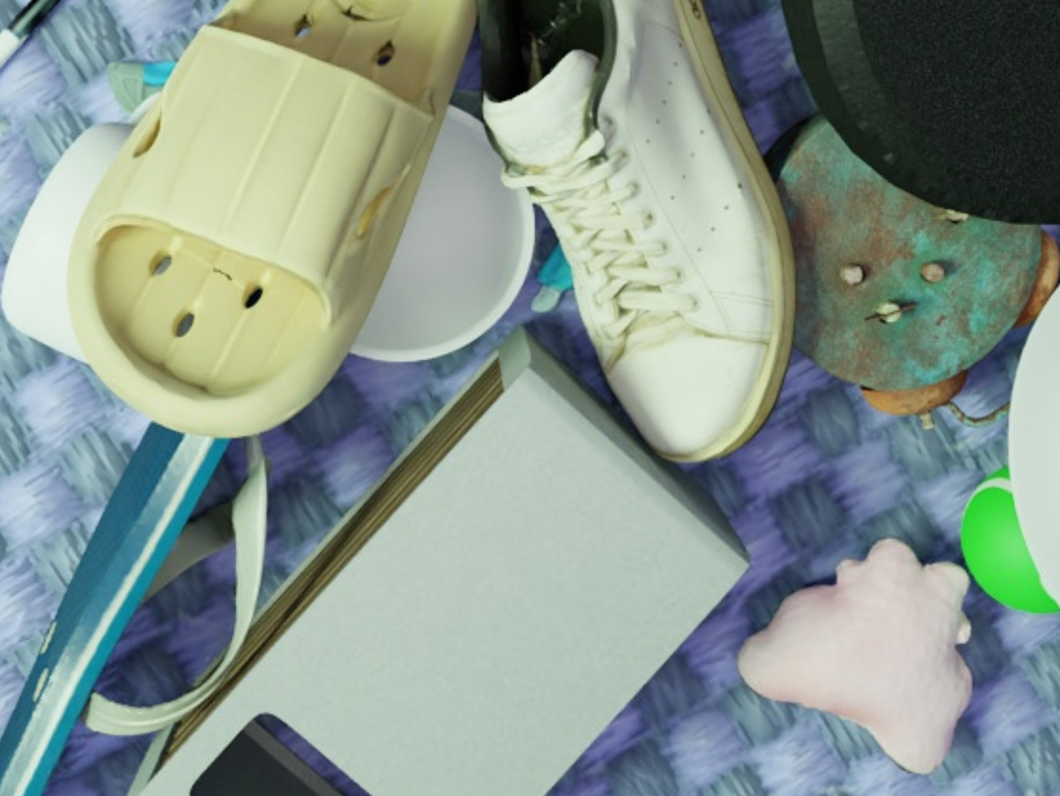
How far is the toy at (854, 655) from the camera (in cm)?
76.1
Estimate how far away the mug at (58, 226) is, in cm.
70.7
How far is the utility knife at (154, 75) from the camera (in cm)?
74.8
